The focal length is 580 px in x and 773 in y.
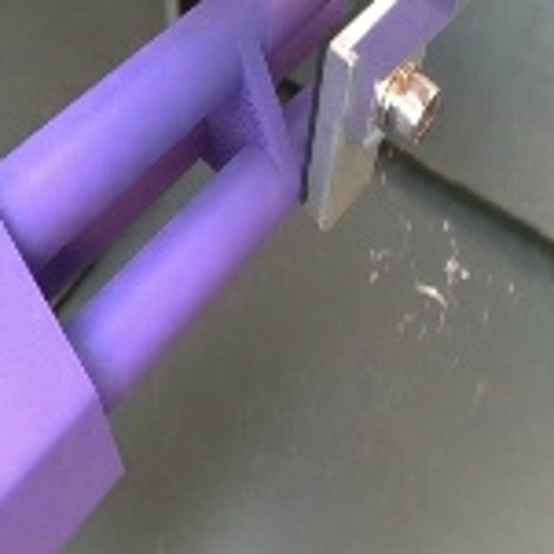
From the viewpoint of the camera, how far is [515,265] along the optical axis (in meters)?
0.265

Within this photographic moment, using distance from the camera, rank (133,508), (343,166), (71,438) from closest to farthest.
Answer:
(71,438) → (343,166) → (133,508)

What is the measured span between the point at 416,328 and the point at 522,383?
0.044 m

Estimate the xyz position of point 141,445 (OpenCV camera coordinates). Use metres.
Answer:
(-0.055, 0.051, 0.229)

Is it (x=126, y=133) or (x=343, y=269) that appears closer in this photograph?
(x=126, y=133)

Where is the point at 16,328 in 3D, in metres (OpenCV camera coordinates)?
(-0.044, 0.007, 0.095)

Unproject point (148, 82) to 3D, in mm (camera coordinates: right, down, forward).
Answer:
(-26, -29, 113)

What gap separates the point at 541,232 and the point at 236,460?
0.151 metres

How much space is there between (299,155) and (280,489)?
0.386 feet

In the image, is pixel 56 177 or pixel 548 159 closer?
pixel 56 177

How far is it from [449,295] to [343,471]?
77 mm

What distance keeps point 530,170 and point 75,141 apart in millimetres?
213

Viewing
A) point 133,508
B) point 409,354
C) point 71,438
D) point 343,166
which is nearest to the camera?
point 71,438

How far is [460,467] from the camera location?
228 mm

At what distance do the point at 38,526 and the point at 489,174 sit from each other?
222 mm

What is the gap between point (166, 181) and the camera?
0.143 meters

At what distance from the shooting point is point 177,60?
11.6 cm

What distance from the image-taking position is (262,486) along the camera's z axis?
0.224 meters

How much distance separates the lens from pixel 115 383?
111 millimetres

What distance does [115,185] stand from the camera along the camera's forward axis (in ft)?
0.362

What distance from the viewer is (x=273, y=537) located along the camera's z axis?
217 mm

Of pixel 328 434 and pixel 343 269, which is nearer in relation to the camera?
pixel 328 434

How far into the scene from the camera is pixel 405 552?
21.6 centimetres
